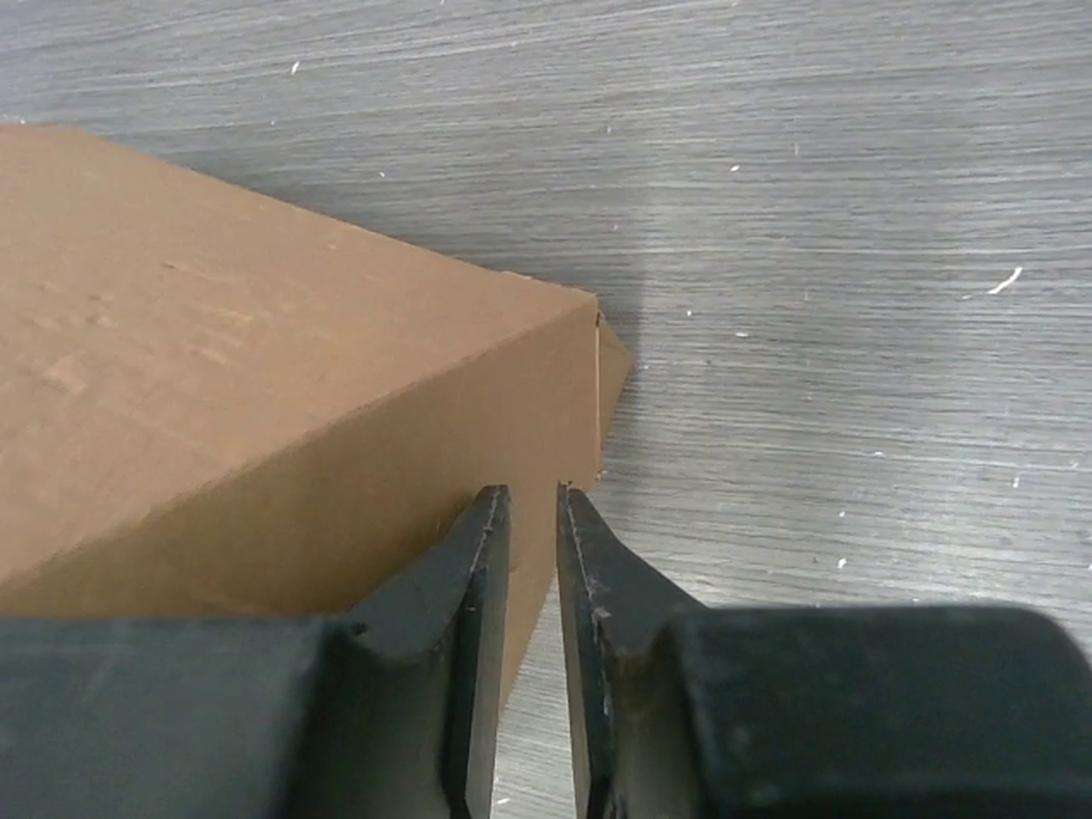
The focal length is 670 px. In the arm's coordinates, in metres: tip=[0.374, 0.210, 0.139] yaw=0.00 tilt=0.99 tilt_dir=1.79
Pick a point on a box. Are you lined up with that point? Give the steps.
Box: pixel (260, 393)
Spot straight below the gripper: (627, 487)
Error right in the picture: about -0.029 m
Error up in the picture: about 0.019 m
Picture right, in the arm's axes = (cos(yaw), sin(yaw)) = (cos(0.00), sin(0.00)) = (1.000, 0.000)
Picture up, in the arm's axes = (-sin(yaw), cos(yaw)) = (0.000, 1.000)
Move = error right * picture right + error up * picture up = -0.029 * (1.000, 0.000) + 0.019 * (0.000, 1.000) = (-0.029, 0.019) m
New position = tip + move = (0.374, 0.210) + (-0.029, 0.019) = (0.345, 0.229) m
Length of the move = sqrt((-0.029)^2 + 0.019^2) = 0.035 m
Lined up (within 0.02 m)? 0.035 >= 0.02, so no
